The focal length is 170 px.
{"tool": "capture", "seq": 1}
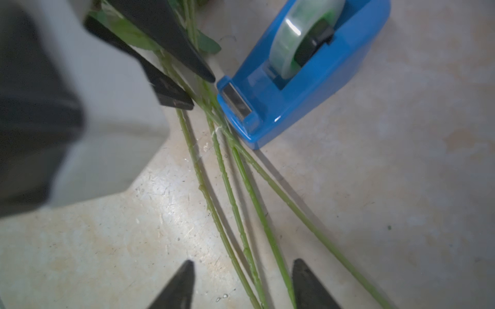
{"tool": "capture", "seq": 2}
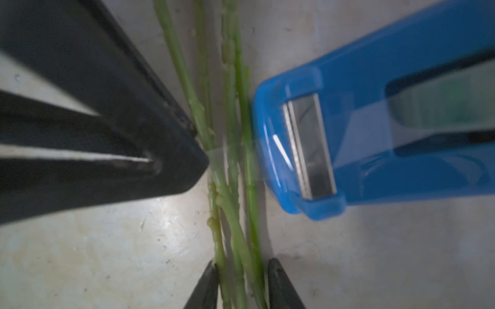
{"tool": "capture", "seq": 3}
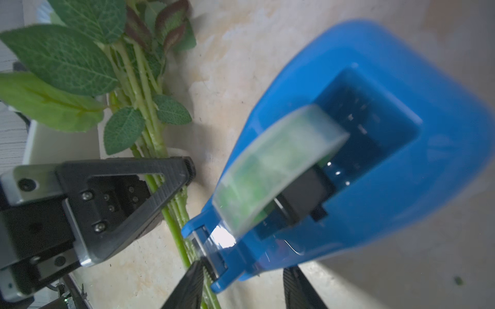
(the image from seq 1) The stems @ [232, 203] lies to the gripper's left.
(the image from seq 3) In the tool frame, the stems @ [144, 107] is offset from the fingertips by 7.1 cm to the left, 6.4 cm up and 6.0 cm forward.
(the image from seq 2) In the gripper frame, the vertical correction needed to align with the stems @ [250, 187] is 3.9 cm up.
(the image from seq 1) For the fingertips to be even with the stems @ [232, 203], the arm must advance 5.5 cm.
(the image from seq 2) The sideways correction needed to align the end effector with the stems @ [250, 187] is 0.2 cm to the right.
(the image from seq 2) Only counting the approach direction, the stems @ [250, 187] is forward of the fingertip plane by 0.7 cm.
